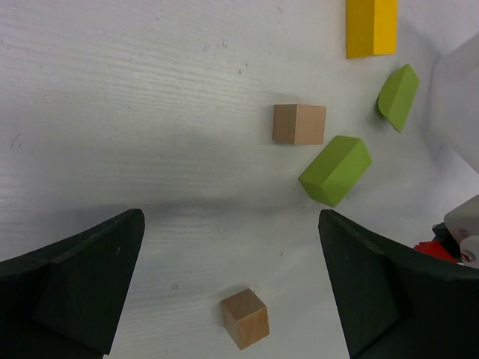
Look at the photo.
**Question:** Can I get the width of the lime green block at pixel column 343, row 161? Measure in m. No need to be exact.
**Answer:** To grasp the lime green block at pixel column 343, row 161, the gripper must open about 0.03 m.

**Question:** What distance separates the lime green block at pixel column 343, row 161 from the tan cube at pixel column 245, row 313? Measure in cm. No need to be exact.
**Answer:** Measured point to point, the lime green block at pixel column 343, row 161 and the tan cube at pixel column 245, row 313 are 13 cm apart.

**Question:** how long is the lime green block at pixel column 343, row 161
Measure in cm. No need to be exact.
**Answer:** The longest side of the lime green block at pixel column 343, row 161 is approximately 6 cm.

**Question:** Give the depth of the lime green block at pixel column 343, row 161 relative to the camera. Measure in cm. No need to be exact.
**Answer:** The lime green block at pixel column 343, row 161 appears at a camera distance of 21 cm.

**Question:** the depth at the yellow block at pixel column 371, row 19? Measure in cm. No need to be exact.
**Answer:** The distance from the camera to the yellow block at pixel column 371, row 19 is 20 cm.

